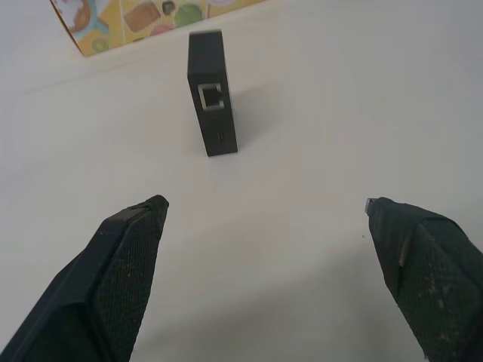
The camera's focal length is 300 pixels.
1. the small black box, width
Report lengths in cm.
1.9 cm.
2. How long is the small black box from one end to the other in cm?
7.0 cm.
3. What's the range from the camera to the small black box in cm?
14.6 cm.
